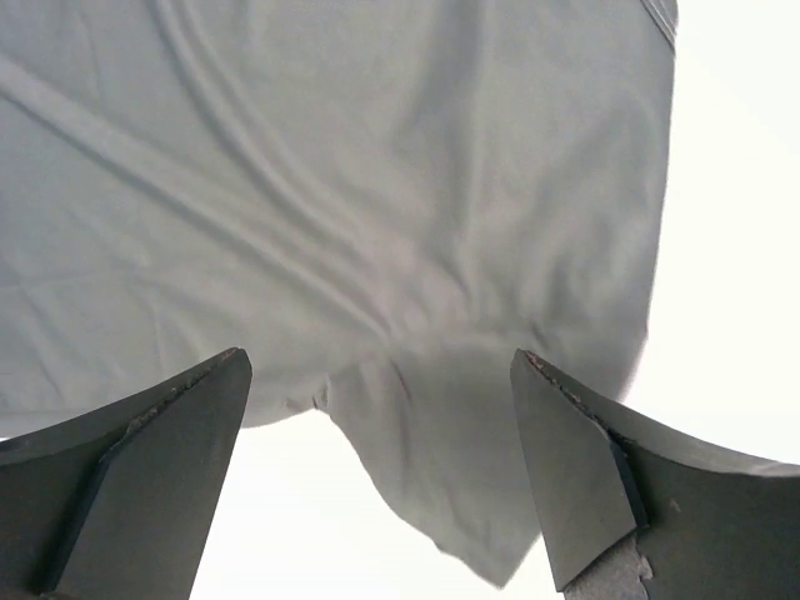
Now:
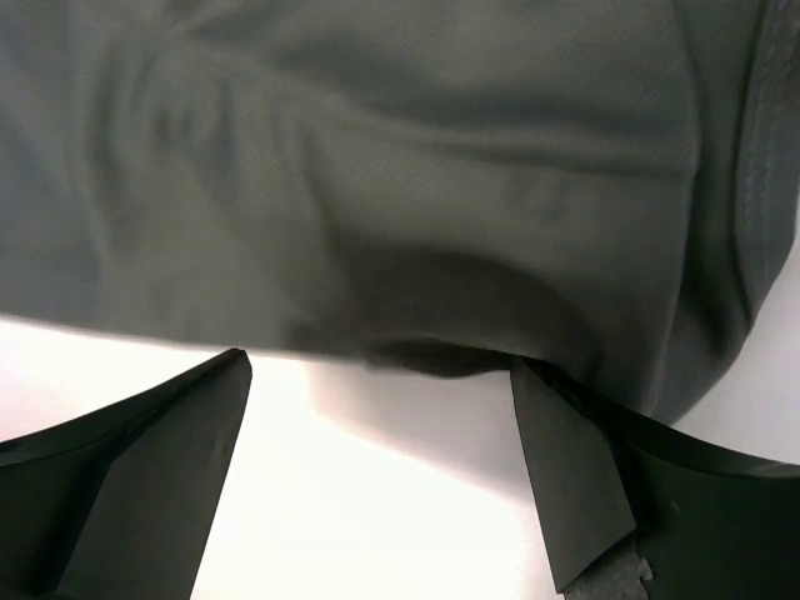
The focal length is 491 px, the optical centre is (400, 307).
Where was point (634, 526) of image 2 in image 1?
on the gripper
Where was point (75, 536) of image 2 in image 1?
on the gripper
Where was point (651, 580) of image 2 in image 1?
on the gripper
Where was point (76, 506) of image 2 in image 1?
on the gripper
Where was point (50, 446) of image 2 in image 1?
on the gripper
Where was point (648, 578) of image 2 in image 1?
on the gripper
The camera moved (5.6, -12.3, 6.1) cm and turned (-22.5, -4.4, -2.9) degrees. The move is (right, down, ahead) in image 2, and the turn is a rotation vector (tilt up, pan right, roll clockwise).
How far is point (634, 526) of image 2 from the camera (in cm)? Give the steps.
Same point in image 1: it moves with the camera, so can't triangulate
Depth ~ 7.3 cm
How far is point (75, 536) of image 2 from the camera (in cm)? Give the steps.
Same point in image 1: it moves with the camera, so can't triangulate
Depth ~ 7.0 cm
